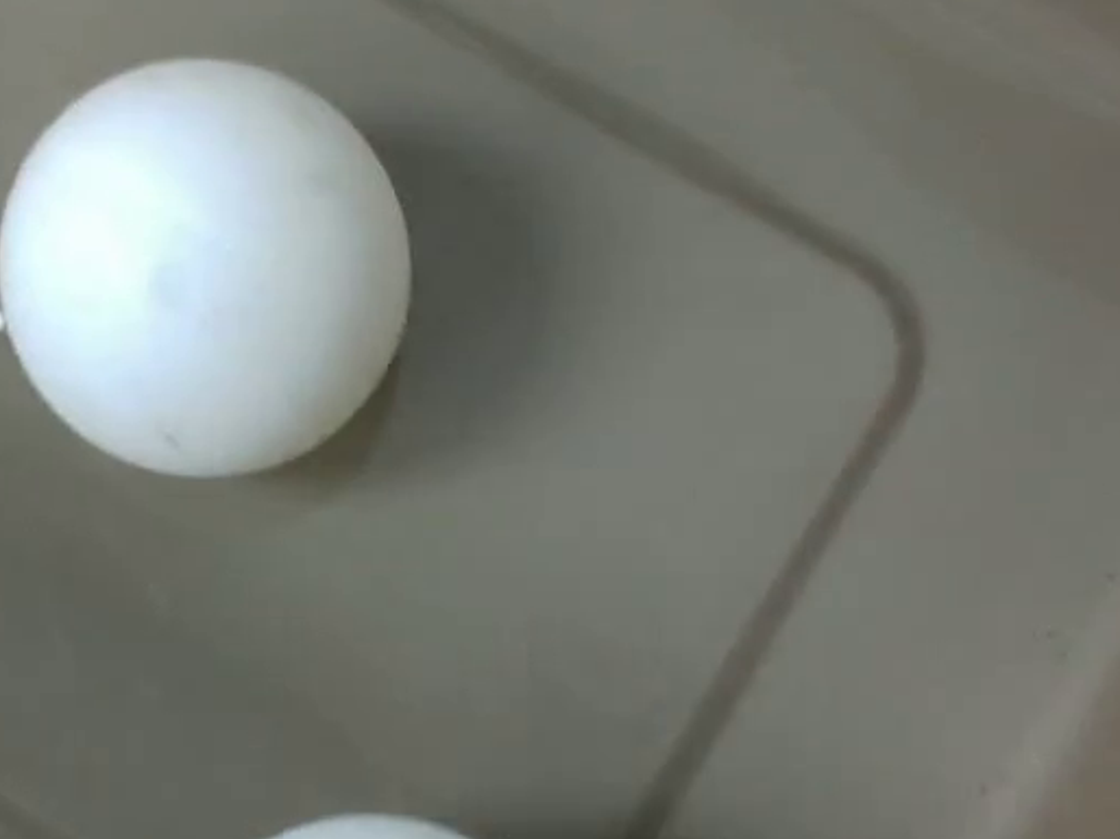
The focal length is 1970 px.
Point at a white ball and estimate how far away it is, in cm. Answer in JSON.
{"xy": [201, 266], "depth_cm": 18.3}
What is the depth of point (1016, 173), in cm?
21.6
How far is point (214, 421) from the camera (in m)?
0.187
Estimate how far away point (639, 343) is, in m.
0.214
